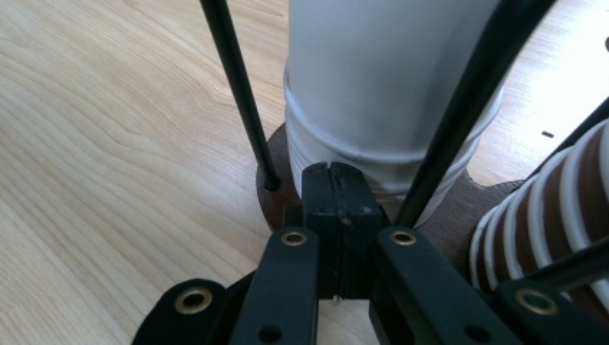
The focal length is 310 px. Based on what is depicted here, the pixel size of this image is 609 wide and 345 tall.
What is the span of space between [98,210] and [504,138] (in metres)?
0.236

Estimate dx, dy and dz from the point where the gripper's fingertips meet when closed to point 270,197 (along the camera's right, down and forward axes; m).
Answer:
(-0.025, 0.006, 0.044)

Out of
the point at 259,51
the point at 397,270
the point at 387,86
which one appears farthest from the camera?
the point at 259,51

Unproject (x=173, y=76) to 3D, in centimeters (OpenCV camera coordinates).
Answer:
(-9.5, -6.9, 22.7)

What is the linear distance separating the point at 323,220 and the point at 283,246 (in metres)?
0.013

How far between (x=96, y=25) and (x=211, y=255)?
0.244m

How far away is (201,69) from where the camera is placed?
23.0 centimetres

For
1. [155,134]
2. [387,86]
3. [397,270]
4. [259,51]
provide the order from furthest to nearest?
[259,51] → [155,134] → [387,86] → [397,270]

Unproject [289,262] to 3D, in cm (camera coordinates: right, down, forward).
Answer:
(-0.3, 1.8, 6.3)

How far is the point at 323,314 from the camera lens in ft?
0.447

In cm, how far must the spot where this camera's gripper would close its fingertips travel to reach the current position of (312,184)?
2.6

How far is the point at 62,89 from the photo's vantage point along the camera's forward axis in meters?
0.224

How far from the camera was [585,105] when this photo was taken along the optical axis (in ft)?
0.641

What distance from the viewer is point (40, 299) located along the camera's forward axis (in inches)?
5.73

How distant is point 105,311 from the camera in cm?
14.1

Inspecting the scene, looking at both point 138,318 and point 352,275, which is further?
point 138,318

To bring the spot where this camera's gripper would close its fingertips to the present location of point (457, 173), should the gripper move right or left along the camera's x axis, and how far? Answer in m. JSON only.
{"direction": "right", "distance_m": 0.045}

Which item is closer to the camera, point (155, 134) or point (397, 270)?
point (397, 270)

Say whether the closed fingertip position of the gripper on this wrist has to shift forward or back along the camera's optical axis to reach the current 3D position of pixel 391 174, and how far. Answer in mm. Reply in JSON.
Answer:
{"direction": "back", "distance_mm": 22}

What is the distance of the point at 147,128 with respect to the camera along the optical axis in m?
0.200

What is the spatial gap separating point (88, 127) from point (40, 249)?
0.083m

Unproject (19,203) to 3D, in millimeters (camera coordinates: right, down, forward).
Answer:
(-160, 18, 174)

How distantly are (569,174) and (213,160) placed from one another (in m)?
0.161

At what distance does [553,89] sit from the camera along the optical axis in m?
0.204

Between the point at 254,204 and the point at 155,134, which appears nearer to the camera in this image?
the point at 254,204

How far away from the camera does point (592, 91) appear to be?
0.202 m

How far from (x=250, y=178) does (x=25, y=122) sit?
0.540 feet
